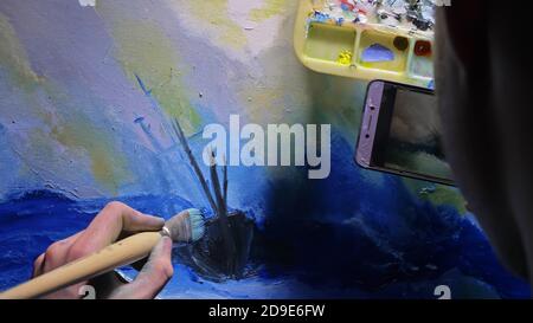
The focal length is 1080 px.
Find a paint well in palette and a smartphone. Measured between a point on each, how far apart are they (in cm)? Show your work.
Paint well in palette: at (380, 52), depth ≈ 93.4 cm
Smartphone: at (403, 133), depth ≈ 93.4 cm
Gap across the image ≈ 7.2 cm
Depth gap = 93.4 - 93.4 = 0.0 cm
Distance = √(gap across the image² + depth gap²) = √(7.2² + 0.0²) = 7.2 cm
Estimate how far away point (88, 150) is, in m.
0.96
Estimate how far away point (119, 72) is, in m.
0.95
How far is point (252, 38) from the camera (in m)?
0.95
